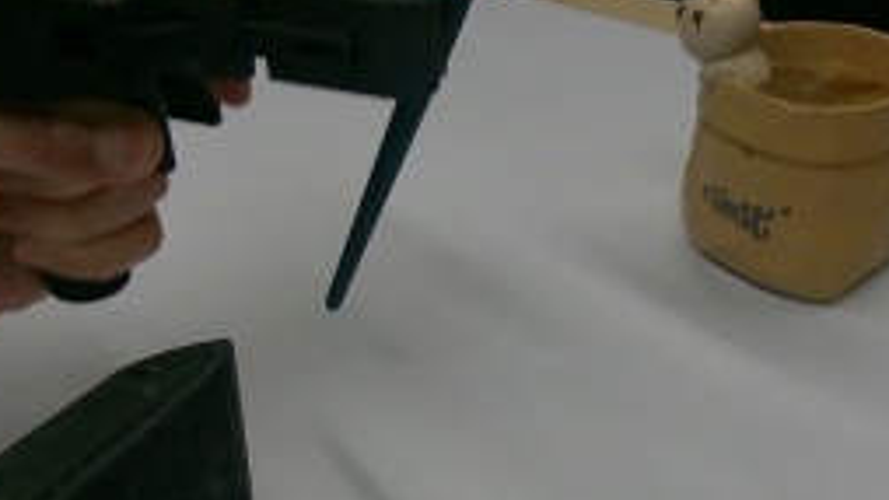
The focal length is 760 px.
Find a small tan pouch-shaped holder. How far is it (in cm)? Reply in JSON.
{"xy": [803, 152], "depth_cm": 24.0}
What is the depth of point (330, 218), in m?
0.363
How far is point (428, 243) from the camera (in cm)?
33.8
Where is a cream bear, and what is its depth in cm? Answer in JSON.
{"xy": [722, 22], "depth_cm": 24.5}
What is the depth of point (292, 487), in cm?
23.6
